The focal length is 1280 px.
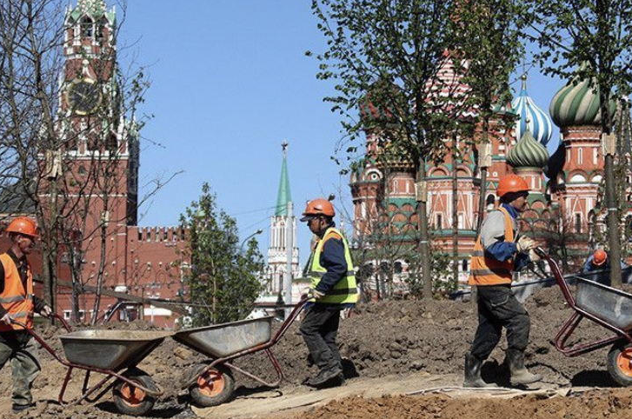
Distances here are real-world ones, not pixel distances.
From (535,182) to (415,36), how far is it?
48.2m

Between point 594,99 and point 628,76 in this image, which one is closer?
point 628,76

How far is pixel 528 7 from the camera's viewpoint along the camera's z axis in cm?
1649

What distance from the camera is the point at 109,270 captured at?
63843mm

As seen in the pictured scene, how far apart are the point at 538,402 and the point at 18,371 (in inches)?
180

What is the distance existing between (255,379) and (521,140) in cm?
5783

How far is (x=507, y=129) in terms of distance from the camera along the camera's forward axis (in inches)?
799

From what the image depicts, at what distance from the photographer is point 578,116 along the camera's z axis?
6338 cm

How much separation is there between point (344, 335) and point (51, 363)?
130 inches

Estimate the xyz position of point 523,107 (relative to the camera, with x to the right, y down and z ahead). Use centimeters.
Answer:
(1126, -553, 6870)

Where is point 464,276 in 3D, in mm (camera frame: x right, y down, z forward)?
(6462, 2893, 55327)

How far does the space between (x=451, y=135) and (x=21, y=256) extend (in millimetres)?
9158

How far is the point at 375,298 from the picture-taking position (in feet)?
121

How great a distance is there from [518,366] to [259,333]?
104 inches

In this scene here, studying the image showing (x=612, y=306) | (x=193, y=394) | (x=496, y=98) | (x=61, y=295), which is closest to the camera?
(x=612, y=306)

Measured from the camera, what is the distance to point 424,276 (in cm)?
1824

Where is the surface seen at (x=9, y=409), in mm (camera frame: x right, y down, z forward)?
(-2759, 1799, 11673)

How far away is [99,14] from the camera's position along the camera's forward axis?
2548 centimetres

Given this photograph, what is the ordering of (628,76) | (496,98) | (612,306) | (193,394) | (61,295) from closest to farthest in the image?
(612,306) < (193,394) < (628,76) < (496,98) < (61,295)

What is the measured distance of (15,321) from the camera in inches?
429

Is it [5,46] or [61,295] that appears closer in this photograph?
[5,46]

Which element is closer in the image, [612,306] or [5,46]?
[612,306]

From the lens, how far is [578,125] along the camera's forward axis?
64.1m
